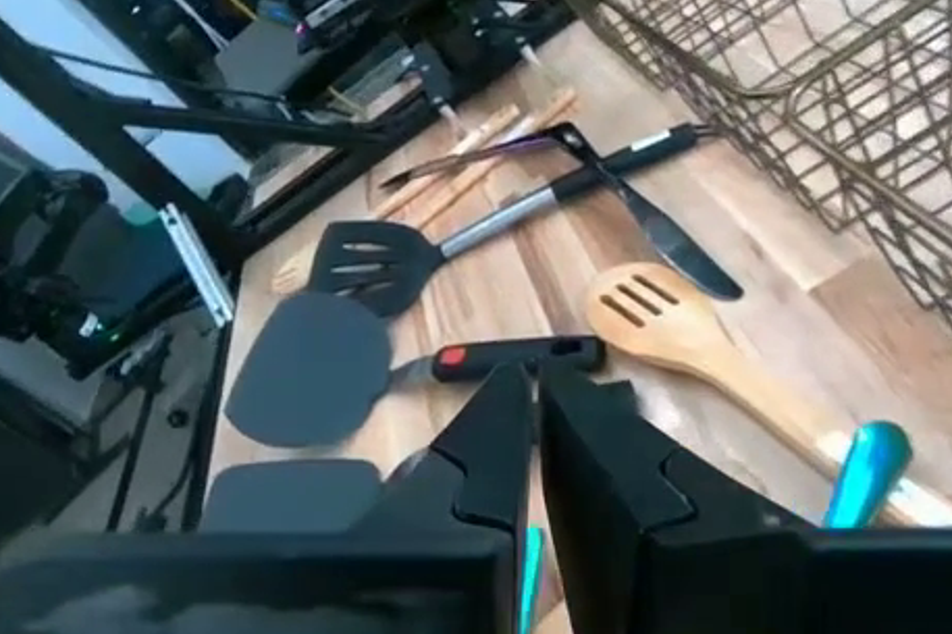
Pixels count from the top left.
**how far in front of the tool tip is the handle near 466,362, along the approach
Answer in centimeters. Number only.**
28.3

**Estimate how much forward motion is left before the fingertips draw level with the pale wooden utensil near 651,314. Answer in centimeters. Number only.**
26.0

**left or right for the pale wooden utensil near 651,314**
right

**am i left of the handle near 466,362**
No.

